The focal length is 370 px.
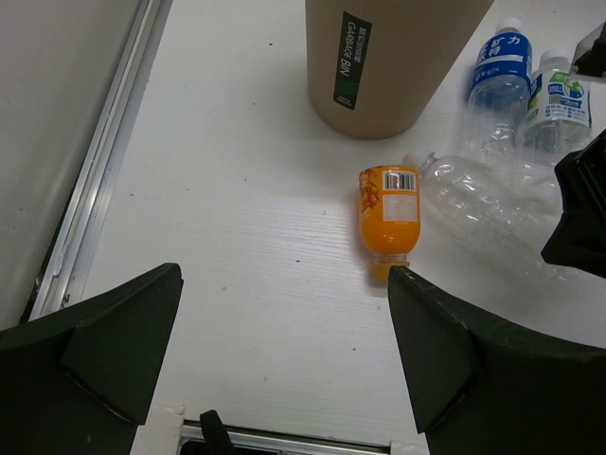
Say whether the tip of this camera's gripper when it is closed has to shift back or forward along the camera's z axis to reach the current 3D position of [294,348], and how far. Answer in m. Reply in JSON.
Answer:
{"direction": "forward", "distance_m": 0.238}

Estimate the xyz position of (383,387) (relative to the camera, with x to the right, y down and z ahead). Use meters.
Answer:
(0.089, 0.158, 0.376)

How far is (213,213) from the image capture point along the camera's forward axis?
43.5 cm

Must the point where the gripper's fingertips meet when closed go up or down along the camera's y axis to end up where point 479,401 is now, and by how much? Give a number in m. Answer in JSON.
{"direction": "down", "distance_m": 0.018}

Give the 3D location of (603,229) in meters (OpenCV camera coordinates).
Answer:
(0.206, -0.001, 0.245)

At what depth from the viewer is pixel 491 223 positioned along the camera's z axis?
434 mm

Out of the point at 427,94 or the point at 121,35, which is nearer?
the point at 427,94

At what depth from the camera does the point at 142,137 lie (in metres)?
0.468

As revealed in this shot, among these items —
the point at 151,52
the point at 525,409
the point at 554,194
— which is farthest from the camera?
the point at 151,52

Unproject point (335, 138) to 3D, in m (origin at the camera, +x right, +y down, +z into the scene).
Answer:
(0.050, -0.116, 0.468)

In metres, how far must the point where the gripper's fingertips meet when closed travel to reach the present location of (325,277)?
0.267

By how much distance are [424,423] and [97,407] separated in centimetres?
8.8

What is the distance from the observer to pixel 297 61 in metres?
0.508

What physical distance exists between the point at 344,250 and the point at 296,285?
6.7cm

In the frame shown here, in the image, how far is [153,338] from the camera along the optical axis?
123mm

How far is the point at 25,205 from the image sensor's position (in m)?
0.429

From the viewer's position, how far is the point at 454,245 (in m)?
0.424

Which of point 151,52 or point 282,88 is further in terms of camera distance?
point 151,52

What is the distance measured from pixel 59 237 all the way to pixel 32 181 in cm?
7.2

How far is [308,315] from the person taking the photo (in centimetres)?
39.9

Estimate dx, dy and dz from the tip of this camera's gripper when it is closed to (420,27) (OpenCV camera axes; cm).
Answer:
(10.5, -17.9, 14.4)

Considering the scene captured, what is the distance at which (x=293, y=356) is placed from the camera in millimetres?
385

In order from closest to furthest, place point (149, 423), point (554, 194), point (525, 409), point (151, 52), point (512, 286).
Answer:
point (525, 409) < point (149, 423) < point (512, 286) < point (554, 194) < point (151, 52)

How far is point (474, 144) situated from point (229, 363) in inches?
15.43

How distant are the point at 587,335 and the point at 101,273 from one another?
0.533m

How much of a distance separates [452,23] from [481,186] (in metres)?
0.212

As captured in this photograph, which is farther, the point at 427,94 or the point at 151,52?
the point at 151,52
